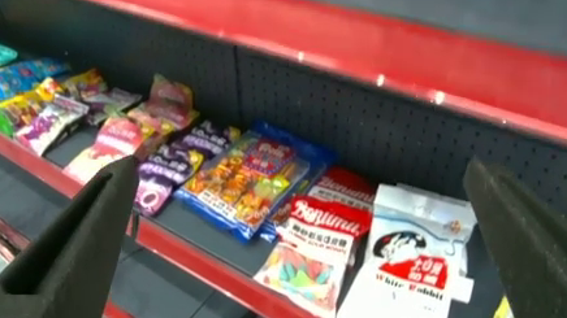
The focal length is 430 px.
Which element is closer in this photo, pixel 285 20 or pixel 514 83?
pixel 514 83

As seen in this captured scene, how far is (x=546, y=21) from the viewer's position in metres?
0.275

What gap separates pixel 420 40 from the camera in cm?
27.1

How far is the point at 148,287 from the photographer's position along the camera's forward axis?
3.442 feet

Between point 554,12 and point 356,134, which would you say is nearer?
point 554,12

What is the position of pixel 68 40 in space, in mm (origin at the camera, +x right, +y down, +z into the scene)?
(-537, -295, 1070)

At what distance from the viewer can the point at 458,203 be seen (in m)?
0.658

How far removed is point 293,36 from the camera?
1.030ft

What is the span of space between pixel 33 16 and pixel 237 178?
782 mm

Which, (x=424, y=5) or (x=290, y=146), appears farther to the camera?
(x=290, y=146)

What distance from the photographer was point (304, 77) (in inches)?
29.01

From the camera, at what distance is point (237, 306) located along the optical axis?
3.300 ft

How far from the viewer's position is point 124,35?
939 mm

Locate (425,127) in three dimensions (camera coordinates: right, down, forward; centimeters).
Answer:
(21.9, -4.6, 66.9)

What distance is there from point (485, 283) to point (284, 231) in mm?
300

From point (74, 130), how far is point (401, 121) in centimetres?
65.4

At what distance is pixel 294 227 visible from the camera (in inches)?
25.27

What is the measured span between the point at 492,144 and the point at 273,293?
379mm

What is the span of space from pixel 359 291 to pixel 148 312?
0.635m

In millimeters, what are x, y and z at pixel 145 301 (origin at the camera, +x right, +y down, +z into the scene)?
(-340, 354, 1023)

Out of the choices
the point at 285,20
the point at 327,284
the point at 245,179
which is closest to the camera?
the point at 285,20

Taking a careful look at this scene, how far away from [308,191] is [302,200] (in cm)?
5.6

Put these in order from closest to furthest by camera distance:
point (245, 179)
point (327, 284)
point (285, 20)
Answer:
1. point (285, 20)
2. point (327, 284)
3. point (245, 179)
